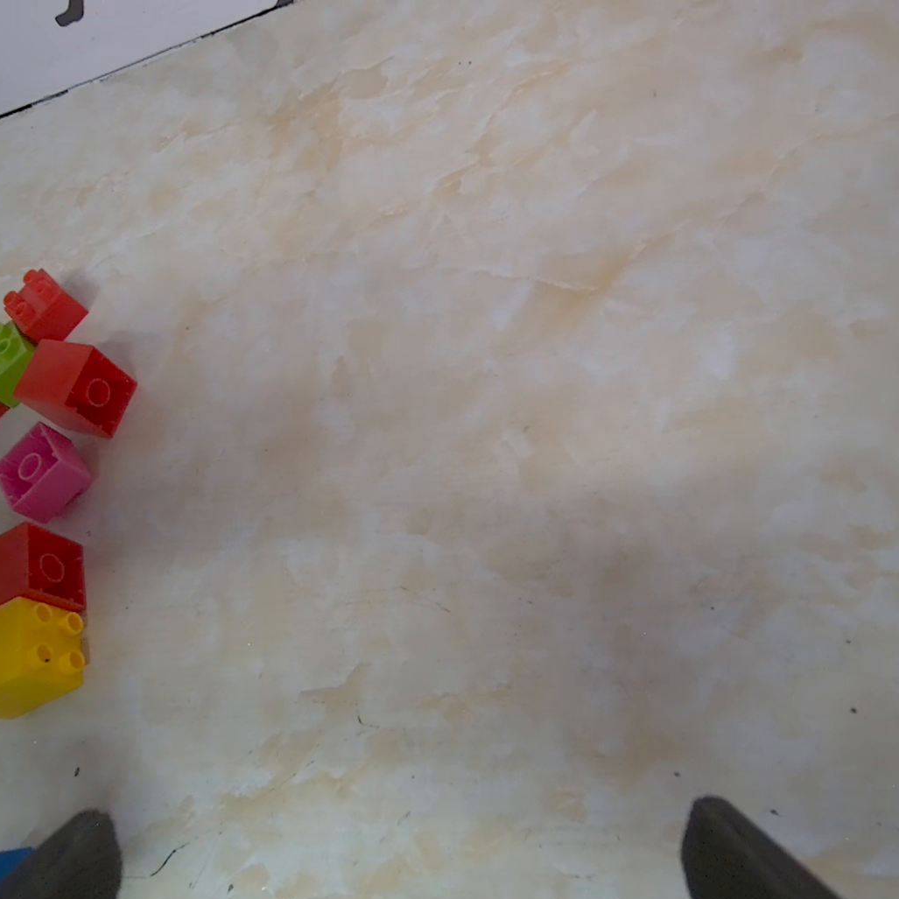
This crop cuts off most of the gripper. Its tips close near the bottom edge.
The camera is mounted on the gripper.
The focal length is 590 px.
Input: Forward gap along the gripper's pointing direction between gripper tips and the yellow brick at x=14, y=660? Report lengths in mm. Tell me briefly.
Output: Close to 118 millimetres.
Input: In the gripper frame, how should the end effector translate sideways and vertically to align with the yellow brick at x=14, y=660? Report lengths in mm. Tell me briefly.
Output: Move 154 millimetres to the left and 67 millimetres down.
